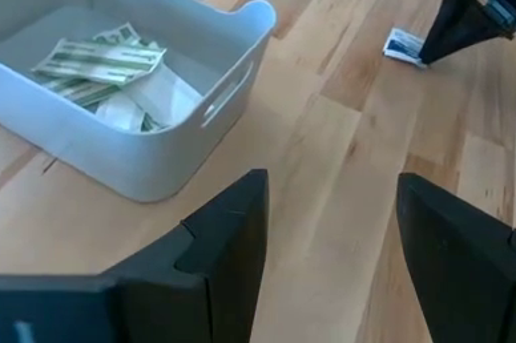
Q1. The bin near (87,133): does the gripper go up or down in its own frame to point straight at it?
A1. down

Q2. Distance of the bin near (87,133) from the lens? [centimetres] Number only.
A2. 21.7

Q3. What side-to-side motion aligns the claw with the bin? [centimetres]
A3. left: 11.9

